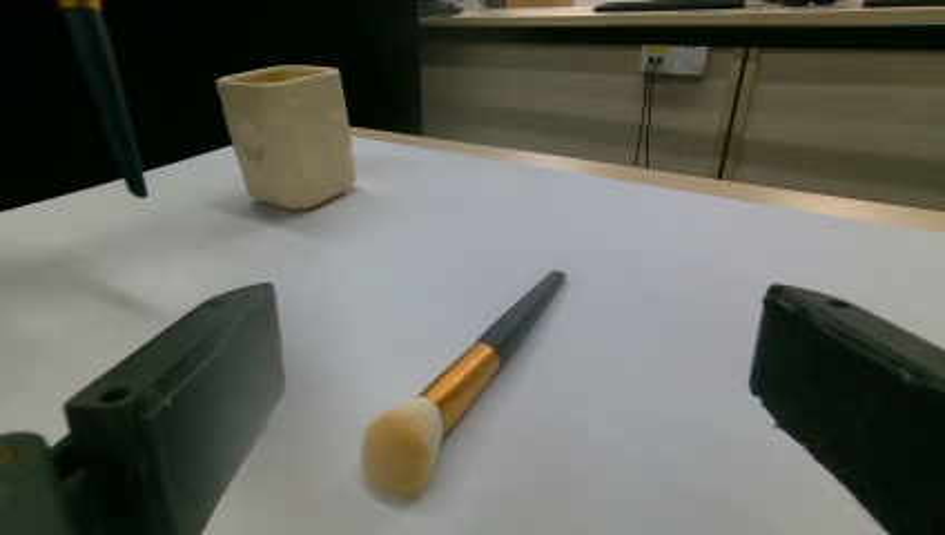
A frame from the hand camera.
The gold ferrule near (458, 386): how wide, in cm?
1.9 centimeters, roughly.
The makeup brush near (404, 433) vs the gold ferrule near (458, 386), which is nearer the lens?
The makeup brush.
dist the makeup brush near (404, 433) to the cup near (284, 101), in cm?
That's roughly 29.7 centimeters.
Determine the physical width of the cup near (284, 101). (Unit: cm)
Probably around 9.7 centimeters.
